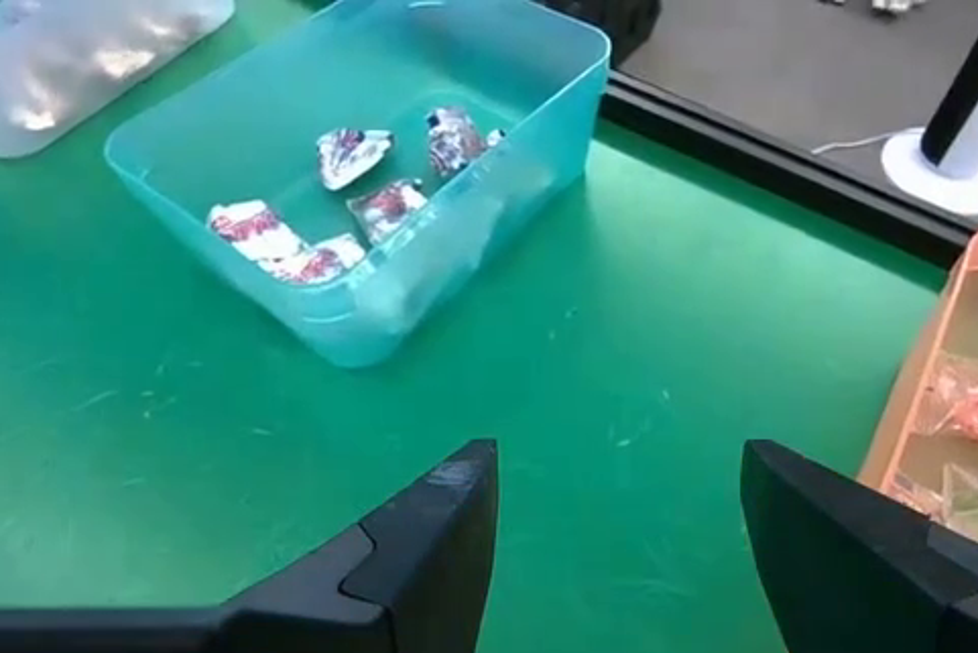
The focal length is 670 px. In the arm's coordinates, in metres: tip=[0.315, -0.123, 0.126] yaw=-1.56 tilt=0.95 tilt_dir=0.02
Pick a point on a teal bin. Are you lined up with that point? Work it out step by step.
Teal bin: pixel (385, 60)
Where the gripper would land, going straight down: (611, 646)
Gap right in the picture ≈ -0.109 m
Gap up in the picture ≈ 0.274 m
Picture right, in the arm's axes = (cos(yaw), sin(yaw)) = (cos(-1.56), sin(-1.56)) = (0.011, -1.000)
Picture up, in the arm's axes = (-sin(yaw), cos(yaw)) = (1.000, 0.011)
Move = gap right · picture right + gap up · picture up = -0.109 · (0.011, -1.000) + 0.274 · (1.000, 0.011) = (0.273, 0.112) m
New position = tip + move = (0.315, -0.123) + (0.273, 0.112) = (0.588, -0.011) m
Length of the move = √(0.273² + 0.112²) = 0.295 m
Lined up (within 0.02 m)? 0.295 ≥ 0.02, so no
